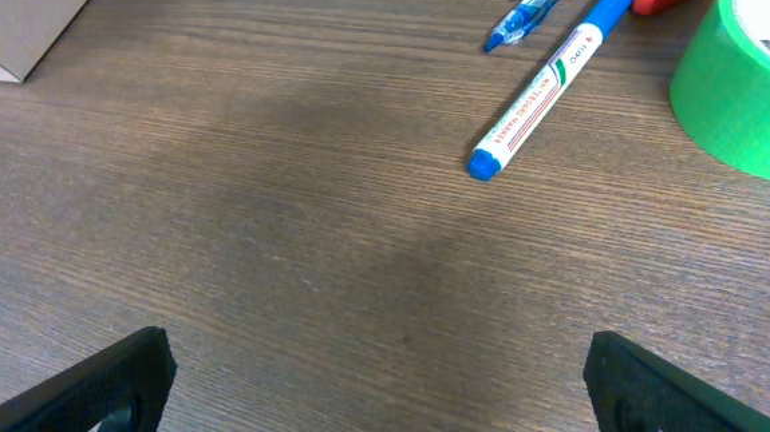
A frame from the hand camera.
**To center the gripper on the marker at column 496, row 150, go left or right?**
right

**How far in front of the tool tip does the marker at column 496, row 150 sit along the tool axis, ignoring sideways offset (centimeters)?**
around 11.4 cm

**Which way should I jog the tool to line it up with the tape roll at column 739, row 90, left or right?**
right

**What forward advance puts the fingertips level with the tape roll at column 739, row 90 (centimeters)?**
around 9.5 cm

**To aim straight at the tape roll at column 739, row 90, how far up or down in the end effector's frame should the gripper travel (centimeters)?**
3.8 cm up

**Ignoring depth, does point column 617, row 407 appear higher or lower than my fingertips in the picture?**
lower

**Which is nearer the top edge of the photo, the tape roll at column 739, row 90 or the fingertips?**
the tape roll at column 739, row 90

